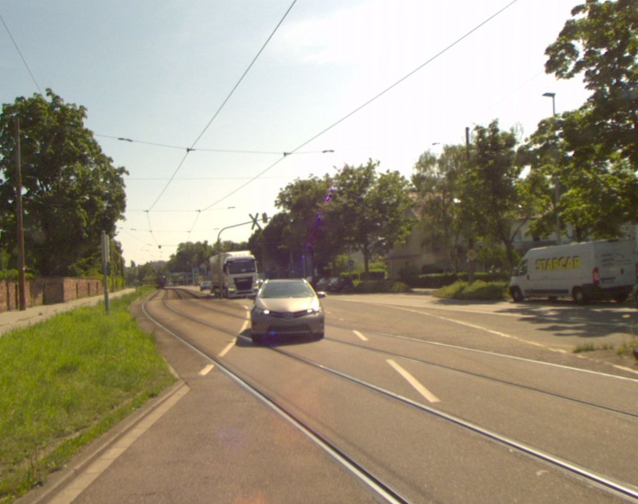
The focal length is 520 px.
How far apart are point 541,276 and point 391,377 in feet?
56.5

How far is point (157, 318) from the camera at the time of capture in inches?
893

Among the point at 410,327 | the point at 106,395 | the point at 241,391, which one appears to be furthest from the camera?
the point at 410,327

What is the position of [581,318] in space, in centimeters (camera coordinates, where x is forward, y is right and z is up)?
(1593, 785, -203)

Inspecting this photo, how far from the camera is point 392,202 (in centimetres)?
4661

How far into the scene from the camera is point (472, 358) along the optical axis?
9.69 meters

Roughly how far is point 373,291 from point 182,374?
1442 inches

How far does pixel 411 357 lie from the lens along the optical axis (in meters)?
9.90

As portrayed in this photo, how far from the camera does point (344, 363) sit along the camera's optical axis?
933 centimetres

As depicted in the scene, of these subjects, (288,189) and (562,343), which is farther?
(288,189)

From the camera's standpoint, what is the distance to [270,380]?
26.9 feet

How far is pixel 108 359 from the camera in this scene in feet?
31.9

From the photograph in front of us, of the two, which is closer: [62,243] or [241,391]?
[241,391]

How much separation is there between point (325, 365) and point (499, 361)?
3.03 meters

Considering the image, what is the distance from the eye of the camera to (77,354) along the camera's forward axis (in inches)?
365

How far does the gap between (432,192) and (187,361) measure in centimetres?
4064

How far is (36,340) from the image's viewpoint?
40.6 ft

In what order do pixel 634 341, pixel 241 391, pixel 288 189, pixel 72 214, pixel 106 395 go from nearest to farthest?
pixel 106 395 < pixel 241 391 < pixel 634 341 < pixel 72 214 < pixel 288 189

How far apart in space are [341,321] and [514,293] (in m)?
11.0

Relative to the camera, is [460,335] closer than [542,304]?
Yes

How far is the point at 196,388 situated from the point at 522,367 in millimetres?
5333

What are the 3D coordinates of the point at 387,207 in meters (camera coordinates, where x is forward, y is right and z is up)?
(45.73, 5.87, 3.77)

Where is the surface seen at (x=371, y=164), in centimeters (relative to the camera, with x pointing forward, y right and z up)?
(4964, 481, 812)
